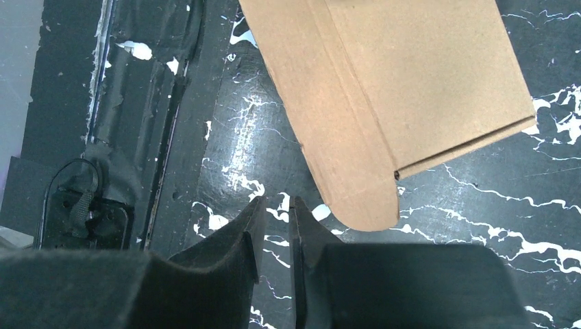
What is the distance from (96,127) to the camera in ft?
0.82

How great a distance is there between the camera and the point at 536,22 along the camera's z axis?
21.9 centimetres

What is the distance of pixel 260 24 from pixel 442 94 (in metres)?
0.12

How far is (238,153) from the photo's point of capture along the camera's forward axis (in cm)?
24.4

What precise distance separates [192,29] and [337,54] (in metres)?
0.13

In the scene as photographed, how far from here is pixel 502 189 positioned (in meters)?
0.23

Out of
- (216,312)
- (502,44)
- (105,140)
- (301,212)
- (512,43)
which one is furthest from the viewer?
(105,140)

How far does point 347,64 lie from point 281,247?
0.15 meters

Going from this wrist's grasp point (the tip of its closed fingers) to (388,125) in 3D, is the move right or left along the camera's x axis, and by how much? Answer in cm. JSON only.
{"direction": "right", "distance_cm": 6.7}

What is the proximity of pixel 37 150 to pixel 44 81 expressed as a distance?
0.192 feet

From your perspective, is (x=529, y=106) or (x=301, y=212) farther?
(x=529, y=106)

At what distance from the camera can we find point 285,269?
0.25m

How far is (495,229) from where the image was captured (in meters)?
0.24

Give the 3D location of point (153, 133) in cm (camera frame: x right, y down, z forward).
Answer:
(-11.6, -2.8, 25.0)

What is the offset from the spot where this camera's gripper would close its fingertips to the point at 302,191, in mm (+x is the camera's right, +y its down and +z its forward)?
(17, 2, 94)

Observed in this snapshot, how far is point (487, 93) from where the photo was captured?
0.18 meters

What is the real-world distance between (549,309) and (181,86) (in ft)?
1.16

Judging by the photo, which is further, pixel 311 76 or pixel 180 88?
pixel 180 88

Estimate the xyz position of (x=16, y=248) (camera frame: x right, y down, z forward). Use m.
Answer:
(-0.246, 0.072, 0.263)

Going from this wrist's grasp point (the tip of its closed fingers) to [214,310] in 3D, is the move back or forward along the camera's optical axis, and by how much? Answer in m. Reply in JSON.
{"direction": "back", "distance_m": 0.089}

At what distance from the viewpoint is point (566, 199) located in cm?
23.0

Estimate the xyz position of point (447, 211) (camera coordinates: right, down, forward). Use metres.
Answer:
(0.125, 0.035, 0.237)

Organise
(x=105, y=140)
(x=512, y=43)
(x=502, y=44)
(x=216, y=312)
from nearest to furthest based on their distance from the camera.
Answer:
(x=216, y=312) → (x=502, y=44) → (x=512, y=43) → (x=105, y=140)

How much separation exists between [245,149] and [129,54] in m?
0.12

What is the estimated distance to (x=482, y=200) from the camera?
0.23 meters

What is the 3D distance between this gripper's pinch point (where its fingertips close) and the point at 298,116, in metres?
0.06

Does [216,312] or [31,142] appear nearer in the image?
[216,312]
